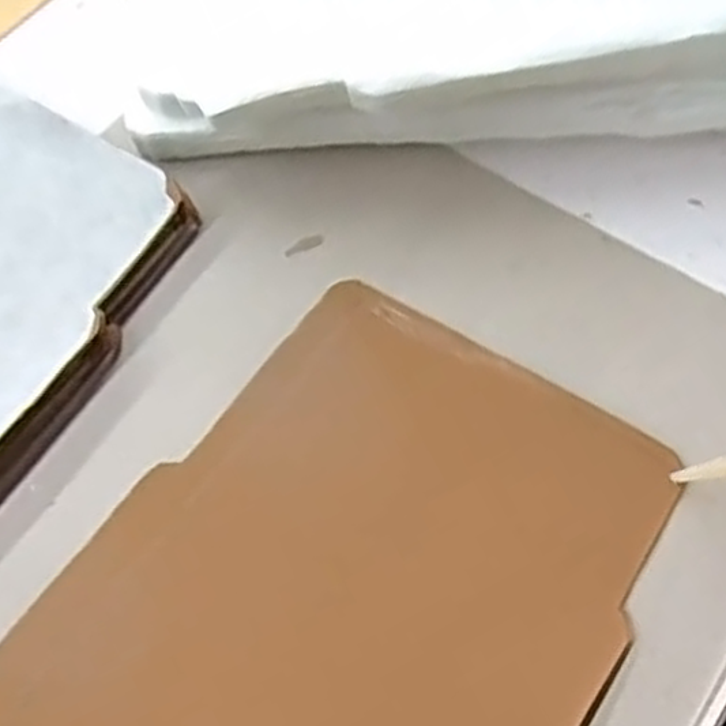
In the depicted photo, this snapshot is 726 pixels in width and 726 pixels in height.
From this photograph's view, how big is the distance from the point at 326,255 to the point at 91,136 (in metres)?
0.115

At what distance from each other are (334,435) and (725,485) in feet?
0.523

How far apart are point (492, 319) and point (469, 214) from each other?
55mm

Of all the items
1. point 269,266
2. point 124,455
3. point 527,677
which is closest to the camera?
point 527,677

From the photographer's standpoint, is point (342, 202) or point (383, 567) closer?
point (383, 567)

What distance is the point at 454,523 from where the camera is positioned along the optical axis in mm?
363

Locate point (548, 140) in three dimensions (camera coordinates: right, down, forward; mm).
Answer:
(90, -105, 463)

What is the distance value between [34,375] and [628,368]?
0.807ft

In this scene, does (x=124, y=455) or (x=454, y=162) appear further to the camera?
(x=454, y=162)

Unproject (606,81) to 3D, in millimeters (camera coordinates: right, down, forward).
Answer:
(107, -122, 420)

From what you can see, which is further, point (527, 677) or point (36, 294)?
point (36, 294)

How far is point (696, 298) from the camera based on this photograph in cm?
41.8

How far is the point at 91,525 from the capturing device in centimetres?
38.9

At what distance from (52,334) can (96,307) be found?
0.020m

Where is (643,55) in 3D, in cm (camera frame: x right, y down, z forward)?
(12.0, -13.0, 40.9)

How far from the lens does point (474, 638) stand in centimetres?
34.5

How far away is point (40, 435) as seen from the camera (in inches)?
15.87

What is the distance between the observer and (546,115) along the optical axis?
43.9cm

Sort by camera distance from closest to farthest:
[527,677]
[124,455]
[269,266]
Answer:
1. [527,677]
2. [124,455]
3. [269,266]

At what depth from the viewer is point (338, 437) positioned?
0.388 meters

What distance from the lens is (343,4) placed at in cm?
44.7

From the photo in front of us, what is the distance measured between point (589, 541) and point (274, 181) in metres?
0.222

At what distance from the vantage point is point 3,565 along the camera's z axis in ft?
1.254
